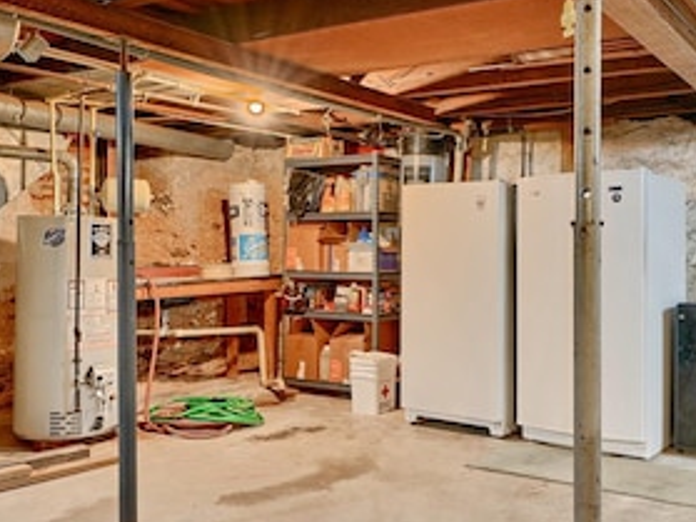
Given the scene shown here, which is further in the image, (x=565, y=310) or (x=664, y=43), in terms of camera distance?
(x=565, y=310)

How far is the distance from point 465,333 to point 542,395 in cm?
64

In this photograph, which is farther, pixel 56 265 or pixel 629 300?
pixel 56 265

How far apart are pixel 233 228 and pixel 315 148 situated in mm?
1074

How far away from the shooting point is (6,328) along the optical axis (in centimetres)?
544

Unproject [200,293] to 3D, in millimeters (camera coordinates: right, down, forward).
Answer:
(-1102, 246, 6056)

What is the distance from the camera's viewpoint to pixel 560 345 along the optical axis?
4265 millimetres

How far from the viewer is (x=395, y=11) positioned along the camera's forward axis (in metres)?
2.93

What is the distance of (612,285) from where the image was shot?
4021 mm

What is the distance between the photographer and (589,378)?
2079mm

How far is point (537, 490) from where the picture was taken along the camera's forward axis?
359cm

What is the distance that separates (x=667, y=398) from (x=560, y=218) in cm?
124

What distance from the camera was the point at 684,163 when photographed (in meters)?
4.83

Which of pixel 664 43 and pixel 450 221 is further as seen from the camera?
pixel 450 221

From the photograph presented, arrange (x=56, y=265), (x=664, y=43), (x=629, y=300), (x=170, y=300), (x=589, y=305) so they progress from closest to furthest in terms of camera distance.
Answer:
(x=589, y=305) < (x=664, y=43) < (x=629, y=300) < (x=56, y=265) < (x=170, y=300)

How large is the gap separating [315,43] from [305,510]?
2130 millimetres

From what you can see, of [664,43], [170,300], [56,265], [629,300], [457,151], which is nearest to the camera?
[664,43]

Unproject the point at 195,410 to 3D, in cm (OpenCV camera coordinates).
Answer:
(-97, 100, 522)

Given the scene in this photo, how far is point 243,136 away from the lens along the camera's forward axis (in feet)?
23.1

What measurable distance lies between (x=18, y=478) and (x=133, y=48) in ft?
7.39

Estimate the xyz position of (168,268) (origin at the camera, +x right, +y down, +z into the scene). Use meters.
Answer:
(-1.37, 0.05, 6.15)

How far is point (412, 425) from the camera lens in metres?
4.96

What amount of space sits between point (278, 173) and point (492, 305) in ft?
11.1
